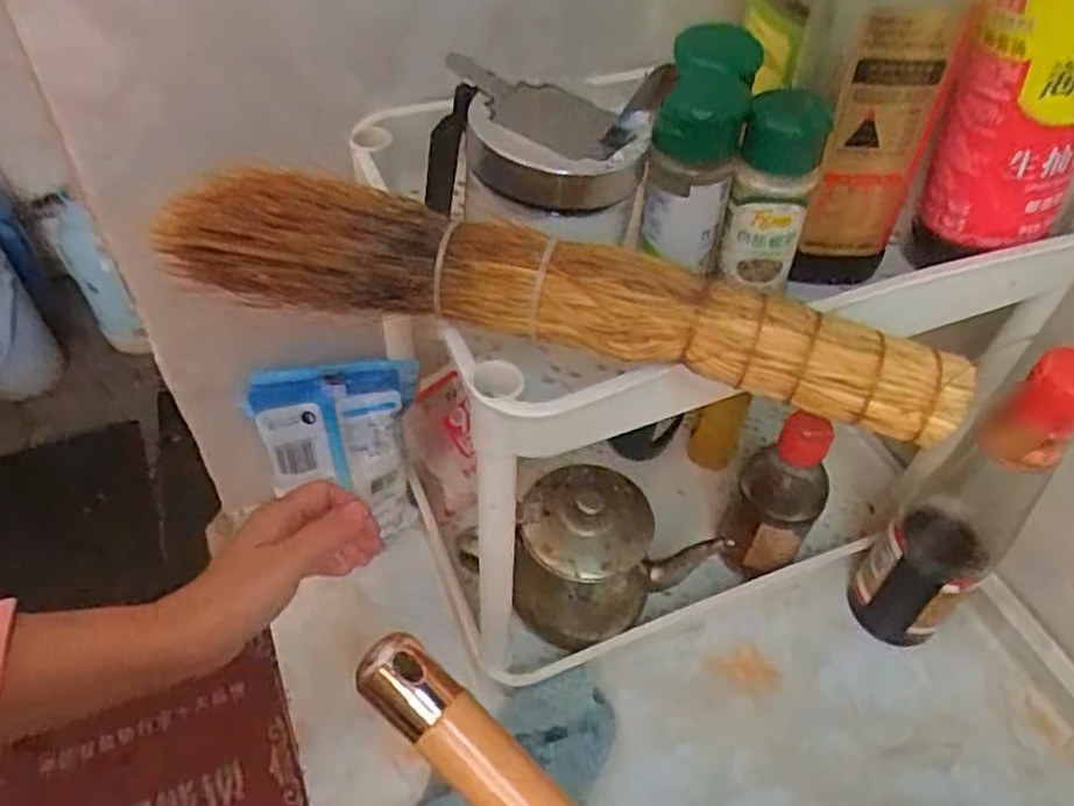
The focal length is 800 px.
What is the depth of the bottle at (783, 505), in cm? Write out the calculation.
Opposite edges: (810, 414), (748, 580)
Actual size across the line of sight ≈ 12.1 cm
Size in the image = √((810 − 748)² + (580 − 414)²) = 177 px
Distance from the camera = focal length × actual size ÷ size in the image = 800 × 12.1 ÷ 177 = 54.7 cm
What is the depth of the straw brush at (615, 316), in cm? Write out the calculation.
Opposite edges: (159, 212), (974, 383)
Actual size across the line of sight ≈ 31.6 cm
Size in the image = √((974 − 159)² + (383 − 212)²) = 833 px
Distance from the camera = focal length × actual size ÷ size in the image = 800 × 31.6 ÷ 833 = 30.3 cm
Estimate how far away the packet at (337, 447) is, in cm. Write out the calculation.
Opposite edges: (384, 359), (384, 540)
Actual size across the line of sight ≈ 12.5 cm
Size in the image = 540 − 359 = 181 px
Distance from the camera = focal length × actual size ÷ size in the image = 800 × 12.5 ÷ 181 = 55.2 cm
